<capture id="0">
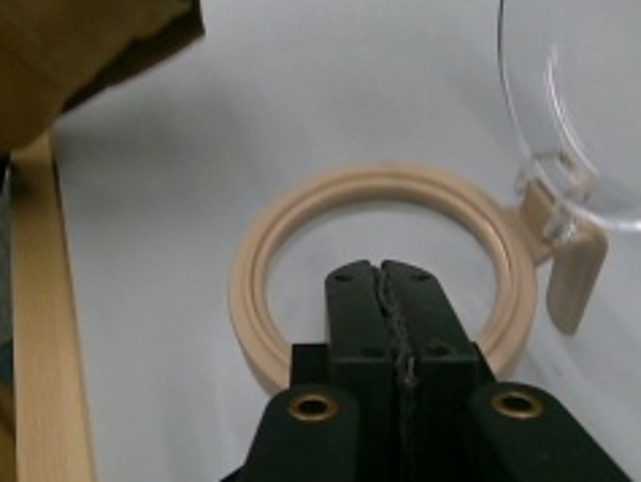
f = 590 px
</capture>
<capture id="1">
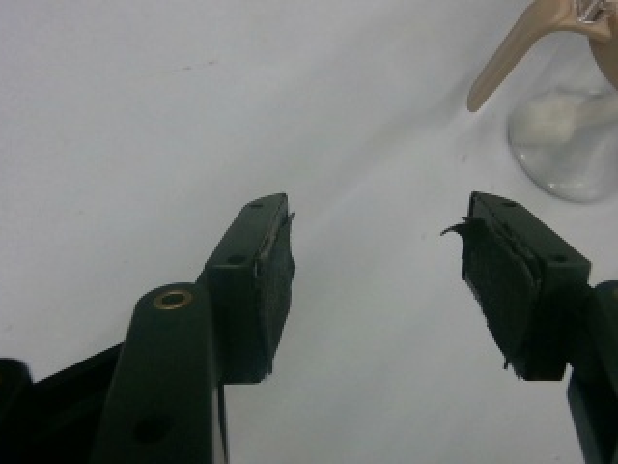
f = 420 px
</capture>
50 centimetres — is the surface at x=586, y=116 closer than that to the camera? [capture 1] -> Yes
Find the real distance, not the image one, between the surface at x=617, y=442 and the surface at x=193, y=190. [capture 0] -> I get 22.0 centimetres.
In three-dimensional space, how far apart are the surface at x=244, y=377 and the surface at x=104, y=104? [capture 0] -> ~20.1 centimetres
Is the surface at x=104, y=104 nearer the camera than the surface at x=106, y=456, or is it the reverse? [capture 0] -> Should be the surface at x=106, y=456.
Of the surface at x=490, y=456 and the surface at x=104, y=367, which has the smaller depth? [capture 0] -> I'd say the surface at x=490, y=456.
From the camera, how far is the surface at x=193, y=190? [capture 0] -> 30.3 centimetres.
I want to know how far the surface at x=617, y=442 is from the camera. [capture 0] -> Somewhere near 20.6 centimetres.
